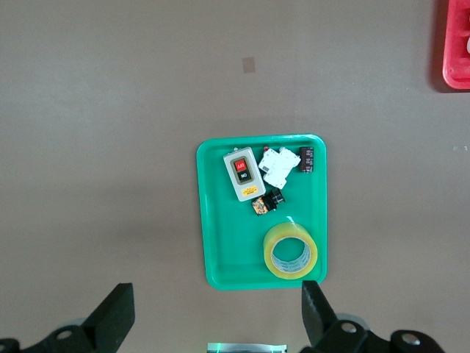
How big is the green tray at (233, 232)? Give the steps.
True size ≈ 33.1 cm
Opposite edges: (260, 136), (267, 288)
Size in the image = √((267 - 260)² + (288 - 136)²) = 152 px
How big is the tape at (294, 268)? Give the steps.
True size ≈ 11.7 cm
Opposite edges: (290, 223), (290, 279)
Size in the image = 279 - 223 = 56 px
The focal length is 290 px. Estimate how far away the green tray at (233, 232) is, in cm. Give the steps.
Distance from the camera = focal length × true size / size in the image = 290 × 33.1 / 152 = 63.2 cm
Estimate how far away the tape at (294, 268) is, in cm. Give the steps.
Distance from the camera = focal length × true size / size in the image = 290 × 11.7 / 56 = 60.6 cm
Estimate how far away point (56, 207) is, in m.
0.633
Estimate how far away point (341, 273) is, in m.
0.650
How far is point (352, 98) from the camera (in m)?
0.581
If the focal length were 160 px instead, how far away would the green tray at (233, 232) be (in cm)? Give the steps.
Distance from the camera = focal length × true size / size in the image = 160 × 33.1 / 152 = 34.8 cm
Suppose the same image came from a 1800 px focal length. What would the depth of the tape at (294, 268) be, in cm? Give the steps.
Distance from the camera = focal length × true size / size in the image = 1800 × 11.7 / 56 = 376.1 cm
